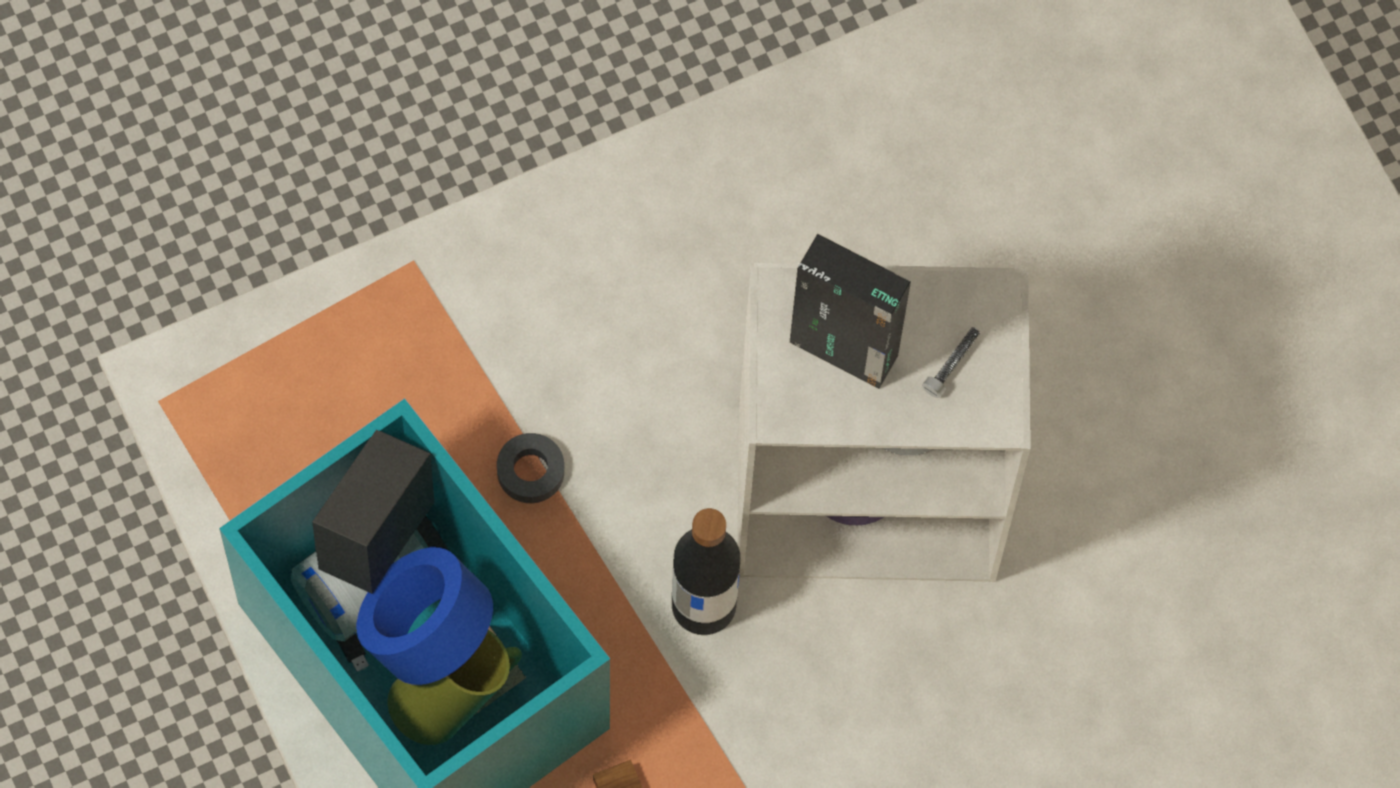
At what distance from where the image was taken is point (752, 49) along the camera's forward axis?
503.7 centimetres

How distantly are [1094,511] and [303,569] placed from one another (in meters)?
0.734

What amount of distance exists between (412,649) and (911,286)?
53.0 centimetres

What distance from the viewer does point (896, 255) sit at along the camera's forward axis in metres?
4.289

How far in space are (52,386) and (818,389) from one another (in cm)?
130.7

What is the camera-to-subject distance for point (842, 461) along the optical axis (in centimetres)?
401.8

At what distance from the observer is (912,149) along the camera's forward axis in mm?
4327

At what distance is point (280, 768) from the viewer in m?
4.743

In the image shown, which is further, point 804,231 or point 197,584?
point 197,584

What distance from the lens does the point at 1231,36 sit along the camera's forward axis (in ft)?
14.351

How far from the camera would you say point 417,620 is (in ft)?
13.613

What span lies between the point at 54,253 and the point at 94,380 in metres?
0.155

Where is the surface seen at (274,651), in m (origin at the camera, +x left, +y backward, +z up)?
(0.388, -4.138, -0.235)

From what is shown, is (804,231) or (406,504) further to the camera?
(804,231)

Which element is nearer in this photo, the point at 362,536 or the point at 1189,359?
the point at 362,536

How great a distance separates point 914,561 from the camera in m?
4.178

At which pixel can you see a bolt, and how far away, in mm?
[951,363], 3844 mm

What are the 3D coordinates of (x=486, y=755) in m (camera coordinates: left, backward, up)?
(0.184, -3.904, -0.311)
